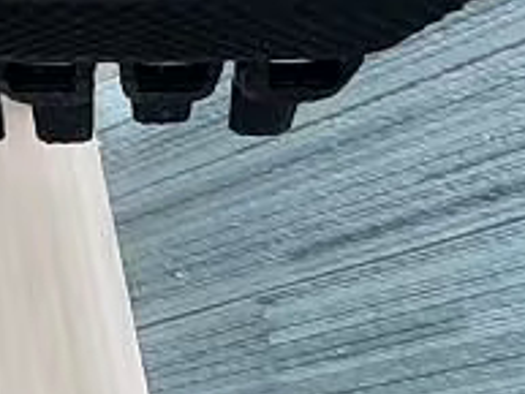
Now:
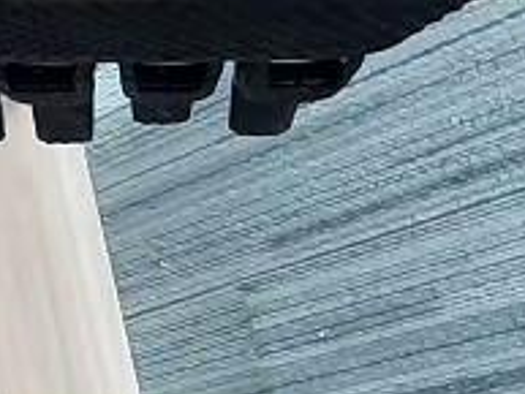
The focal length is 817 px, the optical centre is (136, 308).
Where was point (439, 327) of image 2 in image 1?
[463, 347]
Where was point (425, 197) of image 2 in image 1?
[453, 214]
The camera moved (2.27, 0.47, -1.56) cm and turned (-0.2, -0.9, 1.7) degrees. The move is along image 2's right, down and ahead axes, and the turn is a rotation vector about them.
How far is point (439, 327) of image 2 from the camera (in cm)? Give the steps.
Same point in image 1: (463, 347)
Lens distortion: small
Corrected for the turn = (463, 347) rotated by (0.2, 0.9, -1.7) degrees = (479, 334)
Disparity in x = 479 - 439 = 40 px
Pixels from centre = 479 - 136 = 343 px
Depth = (focal length · move right - pixels from centre · move ahead) / disparity = (817 · 2.27 - 343 · (-1.56)) / 40 = (1854.59 - (-535.08)) / 40 = 2389.67 / 40 = 59.7 cm
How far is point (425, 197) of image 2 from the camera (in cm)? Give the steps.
Same point in image 1: (453, 214)
Lens distortion: small
Corrected for the turn = (453, 214) rotated by (0.2, 0.9, -1.7) degrees = (465, 201)
Disparity in x = 465 - 425 = 40 px
Pixels from centre = 465 - 136 = 329 px
Depth = (focal length · move right - pixels from centre · move ahead) / disparity = (817 · 2.27 - 329 · (-1.56)) / 40 = (1854.59 - (-513.24)) / 40 = 2367.83 / 40 = 59.2 cm
